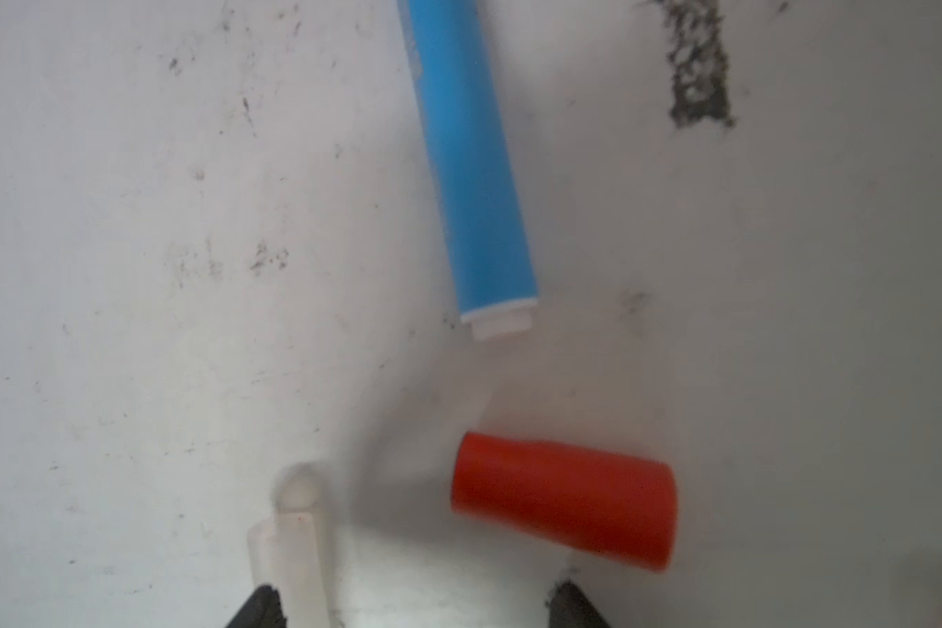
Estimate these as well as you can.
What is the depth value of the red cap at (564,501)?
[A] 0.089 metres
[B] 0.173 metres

A

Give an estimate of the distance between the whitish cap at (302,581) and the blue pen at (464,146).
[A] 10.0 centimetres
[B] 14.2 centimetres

A

